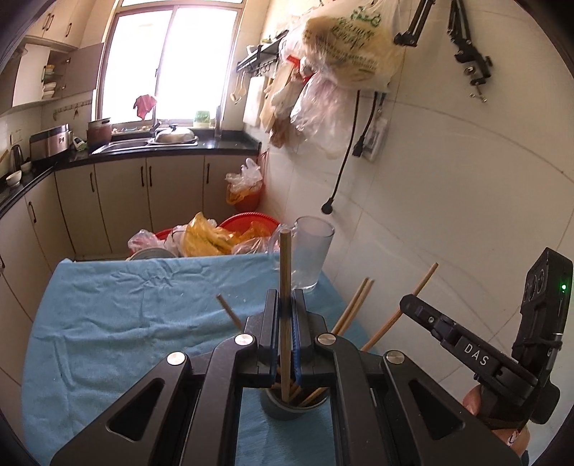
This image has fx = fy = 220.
1. Tell me: the point at column 179, row 204 or the point at column 292, row 303, which is nearer the camera? Format: JSON
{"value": "point at column 292, row 303"}
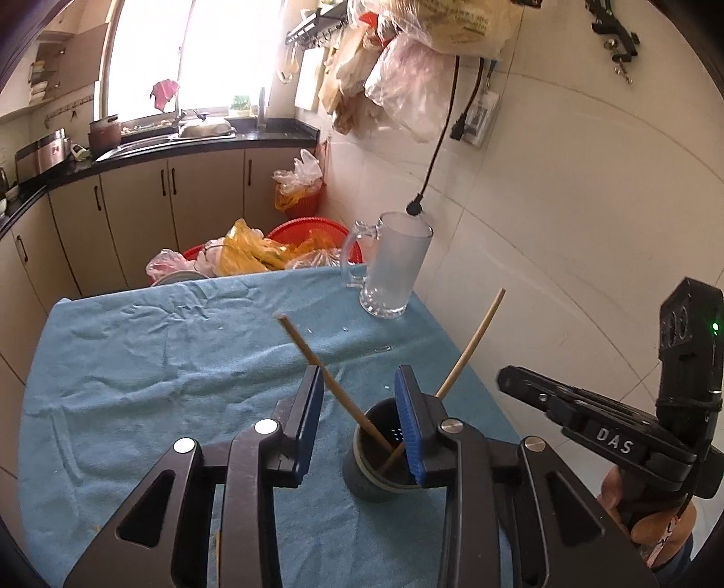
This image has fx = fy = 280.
2. Tell me: the point at column 352, row 184 or the point at column 211, row 95, which is nearer the camera? Format: JSON
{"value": "point at column 352, row 184"}
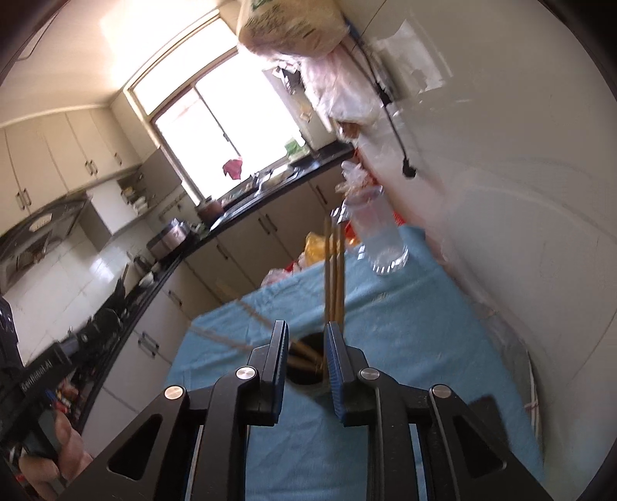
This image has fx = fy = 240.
3. Tell me: the point at column 265, row 175 or the point at column 353, row 307, which is nearer the camera? Format: JSON
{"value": "point at column 353, row 307"}
